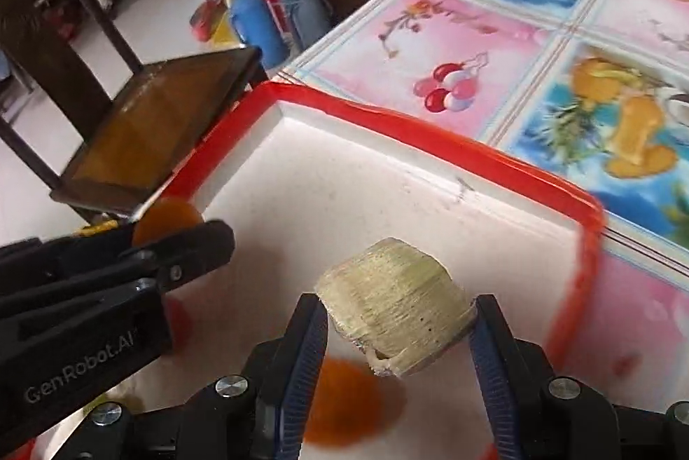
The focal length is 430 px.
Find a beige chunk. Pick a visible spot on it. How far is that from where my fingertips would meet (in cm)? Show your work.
Where the fingertips would meet: pixel (395, 312), depth ≈ 12.9 cm
Beige chunk: pixel (390, 299), depth ≈ 9.5 cm
Forward = object depth − fingertip depth = 9.5 − 12.9 = -3.4 cm
Right of the fingertips ≈ -0.2 cm
Down from the fingertips ≈ -1.3 cm
Straight-line distance = √(forward² + right² + down²) = √((-3.4)² + (-0.2)² + (-1.3)²) = 3.6 cm
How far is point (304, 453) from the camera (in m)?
0.149
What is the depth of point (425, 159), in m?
0.211
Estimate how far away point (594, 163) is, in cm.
20.7
